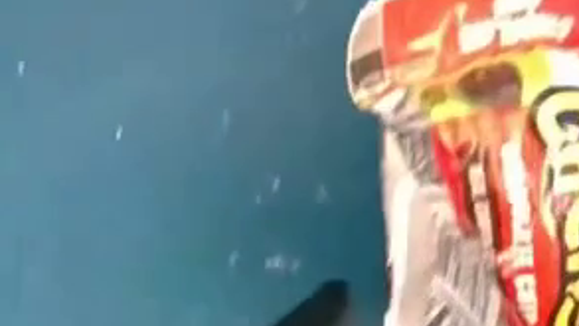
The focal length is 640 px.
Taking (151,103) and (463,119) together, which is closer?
(463,119)

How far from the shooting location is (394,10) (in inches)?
3.27

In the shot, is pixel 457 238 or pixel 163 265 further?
pixel 163 265

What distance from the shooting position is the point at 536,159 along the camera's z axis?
7.5cm

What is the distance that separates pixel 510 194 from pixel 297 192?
5.0 centimetres

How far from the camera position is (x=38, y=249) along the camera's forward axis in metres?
0.132

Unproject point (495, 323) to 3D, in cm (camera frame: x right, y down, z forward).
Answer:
(2.7, 2.1, 8.0)

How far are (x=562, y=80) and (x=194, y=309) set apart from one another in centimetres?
8.4

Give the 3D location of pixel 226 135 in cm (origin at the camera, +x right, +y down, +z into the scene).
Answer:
(-1.1, -0.5, 12.0)

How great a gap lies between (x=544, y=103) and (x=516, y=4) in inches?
0.51

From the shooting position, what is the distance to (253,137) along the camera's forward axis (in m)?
0.119

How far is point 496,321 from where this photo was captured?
3.13 inches

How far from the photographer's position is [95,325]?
133 millimetres

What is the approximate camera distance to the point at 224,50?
0.117m

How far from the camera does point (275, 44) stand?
0.377 ft

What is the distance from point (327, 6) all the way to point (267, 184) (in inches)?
1.33

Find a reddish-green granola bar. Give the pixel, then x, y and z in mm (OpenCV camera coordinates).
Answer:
(504,200), at (27, 5, 76)
